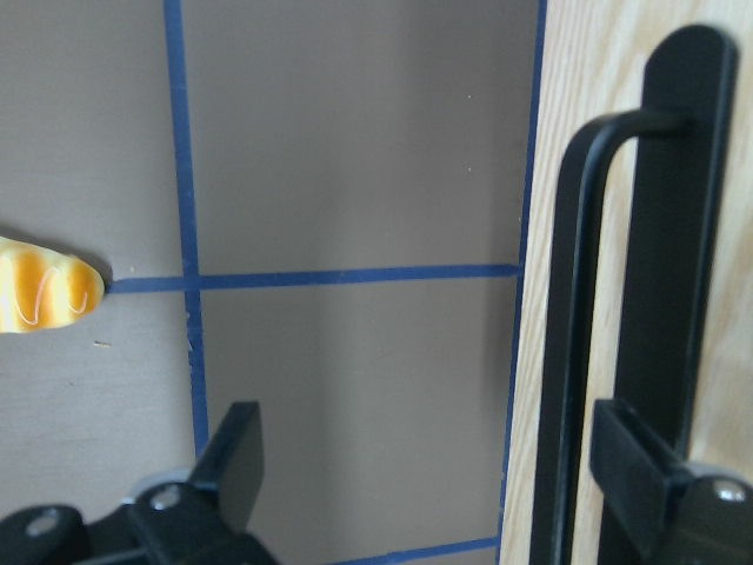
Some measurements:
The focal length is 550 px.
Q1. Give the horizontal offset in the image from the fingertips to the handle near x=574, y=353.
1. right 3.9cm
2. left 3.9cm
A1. 1

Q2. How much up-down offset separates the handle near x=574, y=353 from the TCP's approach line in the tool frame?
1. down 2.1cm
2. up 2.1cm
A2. 2

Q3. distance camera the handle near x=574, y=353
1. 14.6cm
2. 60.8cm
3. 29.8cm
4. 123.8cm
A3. 1

